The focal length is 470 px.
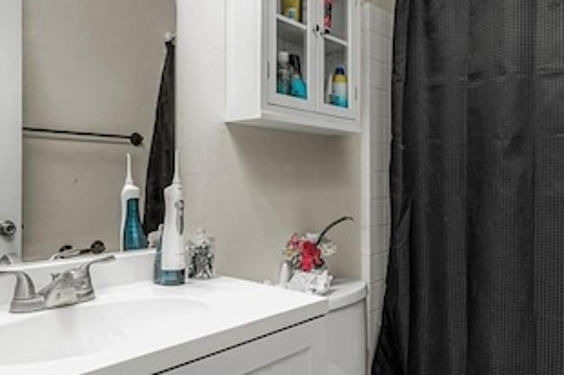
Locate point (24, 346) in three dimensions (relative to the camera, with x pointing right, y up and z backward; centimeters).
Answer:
(-45, -29, -94)

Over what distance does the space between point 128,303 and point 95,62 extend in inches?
21.9

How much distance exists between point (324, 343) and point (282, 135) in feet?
2.57

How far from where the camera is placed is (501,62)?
56.9 inches

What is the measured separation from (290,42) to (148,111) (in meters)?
0.46

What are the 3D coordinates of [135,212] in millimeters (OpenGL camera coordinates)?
(-339, -59, -1211)

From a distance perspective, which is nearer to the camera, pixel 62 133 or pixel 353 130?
pixel 62 133

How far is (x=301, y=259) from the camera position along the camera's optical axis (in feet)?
5.08

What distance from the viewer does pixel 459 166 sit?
5.08 feet

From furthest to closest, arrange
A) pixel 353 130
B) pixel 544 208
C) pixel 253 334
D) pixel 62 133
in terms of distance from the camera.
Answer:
pixel 353 130
pixel 544 208
pixel 62 133
pixel 253 334

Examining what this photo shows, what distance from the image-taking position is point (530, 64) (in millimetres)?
1379

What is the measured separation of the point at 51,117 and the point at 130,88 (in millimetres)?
191

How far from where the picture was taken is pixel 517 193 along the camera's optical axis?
1.40m

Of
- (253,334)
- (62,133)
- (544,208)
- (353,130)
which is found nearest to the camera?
(253,334)

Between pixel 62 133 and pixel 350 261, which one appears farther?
pixel 350 261

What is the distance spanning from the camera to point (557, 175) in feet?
4.28

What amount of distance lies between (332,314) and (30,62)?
3.32ft

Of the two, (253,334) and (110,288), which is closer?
(253,334)

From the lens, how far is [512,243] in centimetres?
141

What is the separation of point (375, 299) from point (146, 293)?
94 cm

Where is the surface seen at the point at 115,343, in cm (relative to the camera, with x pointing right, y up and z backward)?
(-32, -31, -102)

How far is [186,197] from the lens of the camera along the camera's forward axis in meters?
1.31

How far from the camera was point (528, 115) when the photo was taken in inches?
54.6
